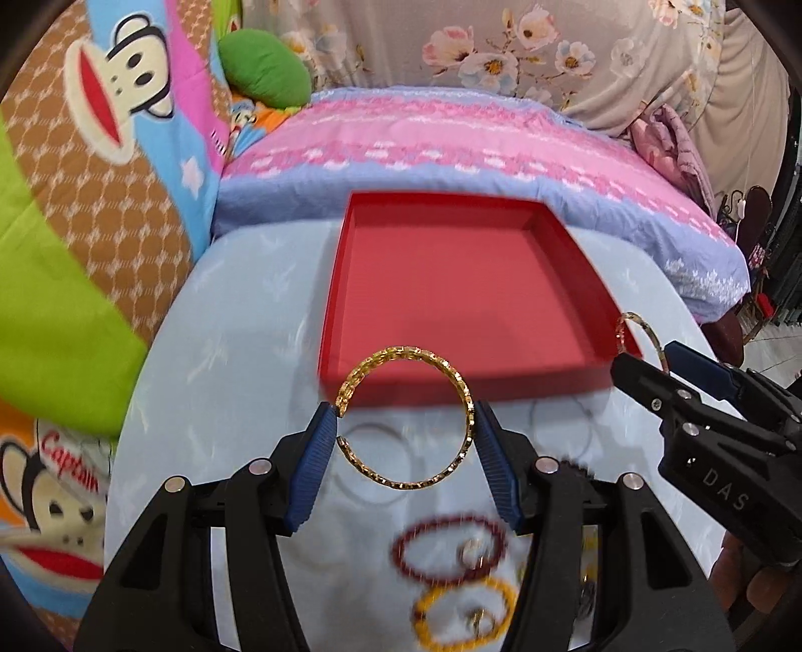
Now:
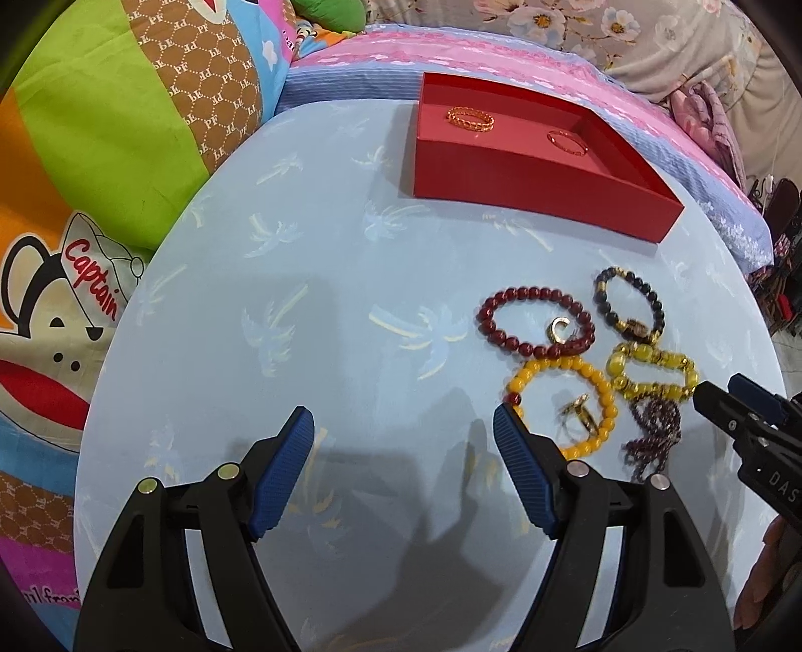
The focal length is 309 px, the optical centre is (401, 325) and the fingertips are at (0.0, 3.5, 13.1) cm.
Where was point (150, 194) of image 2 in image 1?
[96, 386]
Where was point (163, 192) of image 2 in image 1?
[108, 377]
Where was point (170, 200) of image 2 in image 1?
[116, 382]
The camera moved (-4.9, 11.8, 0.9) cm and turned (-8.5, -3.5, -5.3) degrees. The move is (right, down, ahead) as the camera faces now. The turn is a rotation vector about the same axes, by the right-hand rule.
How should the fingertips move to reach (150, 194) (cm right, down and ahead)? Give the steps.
Match in image 1: (96, 386)
Lens distortion: too large to triangulate
Depth by eye ~ 18.2 cm
Right of the camera ~ -21.6 cm
Down from the camera ~ -11.3 cm
From the fingertips = (right, down, depth) - fingertips = (-21.6, -11.3, 18.2) - (0.0, 3.5, 13.1) = (-21.6, -14.8, 5.1) cm
Between the fingers? no
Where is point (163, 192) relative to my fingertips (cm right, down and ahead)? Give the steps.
Match in image 1: (108, 377)
Lens distortion: too large to triangulate
Depth by eye ~ 19.5 cm
Right of the camera ~ -21.2 cm
Down from the camera ~ -11.8 cm
From the fingertips = (right, down, depth) - fingertips = (-21.2, -11.8, 19.5) - (0.0, 3.5, 13.1) = (-21.2, -15.3, 6.4) cm
Between the fingers? no
